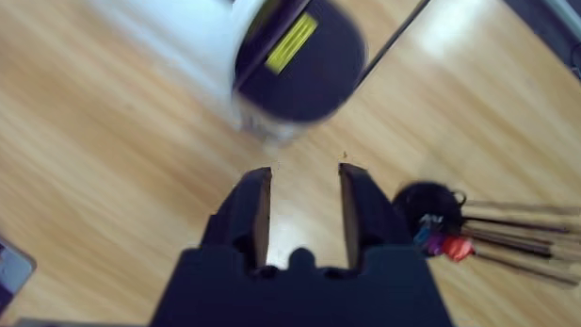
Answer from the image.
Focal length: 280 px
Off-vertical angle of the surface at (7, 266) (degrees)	87
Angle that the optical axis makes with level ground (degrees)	81
